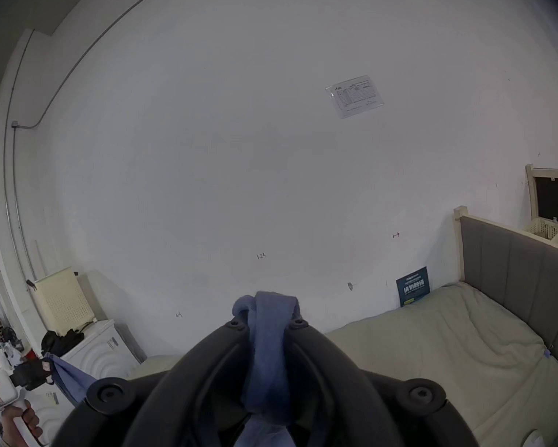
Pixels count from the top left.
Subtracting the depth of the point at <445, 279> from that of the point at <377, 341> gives -126 mm.
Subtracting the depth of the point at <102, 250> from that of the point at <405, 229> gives -262 mm.
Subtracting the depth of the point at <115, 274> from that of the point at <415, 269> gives -257 mm.
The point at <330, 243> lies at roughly 892 mm from the camera.
